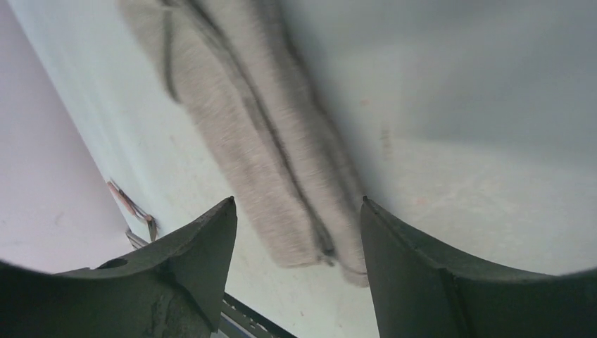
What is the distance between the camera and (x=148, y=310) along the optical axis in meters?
0.06

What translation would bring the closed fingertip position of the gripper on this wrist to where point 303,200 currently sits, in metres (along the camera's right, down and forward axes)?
(0.004, 0.006, 0.071)

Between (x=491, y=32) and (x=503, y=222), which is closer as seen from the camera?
(x=491, y=32)

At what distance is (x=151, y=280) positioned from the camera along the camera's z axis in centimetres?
6.4

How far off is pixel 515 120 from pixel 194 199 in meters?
0.37

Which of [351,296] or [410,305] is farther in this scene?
[351,296]

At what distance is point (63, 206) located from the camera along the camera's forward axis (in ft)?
2.48

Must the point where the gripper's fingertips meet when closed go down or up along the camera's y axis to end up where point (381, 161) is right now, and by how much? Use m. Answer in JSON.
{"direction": "up", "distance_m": 0.021}

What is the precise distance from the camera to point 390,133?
167 mm

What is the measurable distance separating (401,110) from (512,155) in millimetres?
54

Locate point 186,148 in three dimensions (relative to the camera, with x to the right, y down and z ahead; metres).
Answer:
(-0.133, -0.024, 0.351)

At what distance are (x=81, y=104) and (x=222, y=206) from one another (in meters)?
0.61

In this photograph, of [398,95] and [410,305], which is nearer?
[410,305]

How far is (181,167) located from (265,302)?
0.21 metres

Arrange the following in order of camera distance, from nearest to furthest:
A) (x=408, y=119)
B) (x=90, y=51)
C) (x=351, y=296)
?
(x=408, y=119), (x=351, y=296), (x=90, y=51)

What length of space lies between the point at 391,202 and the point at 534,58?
0.337 ft

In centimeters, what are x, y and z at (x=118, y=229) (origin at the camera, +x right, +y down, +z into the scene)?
(-51.9, 17.0, 85.6)

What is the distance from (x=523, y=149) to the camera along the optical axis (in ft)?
0.42

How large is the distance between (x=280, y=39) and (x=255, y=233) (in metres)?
0.21

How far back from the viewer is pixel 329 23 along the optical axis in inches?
6.41

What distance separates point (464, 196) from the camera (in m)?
0.15

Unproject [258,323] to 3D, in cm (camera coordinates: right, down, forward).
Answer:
(-6.4, 23.2, 45.5)

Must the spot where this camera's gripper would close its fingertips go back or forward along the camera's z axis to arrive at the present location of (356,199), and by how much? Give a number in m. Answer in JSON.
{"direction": "forward", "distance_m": 0.051}

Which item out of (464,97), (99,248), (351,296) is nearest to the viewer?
(464,97)

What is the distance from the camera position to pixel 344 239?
0.698 feet

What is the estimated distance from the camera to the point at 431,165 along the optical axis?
0.524 ft

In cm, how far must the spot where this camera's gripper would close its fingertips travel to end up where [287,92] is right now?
7.1
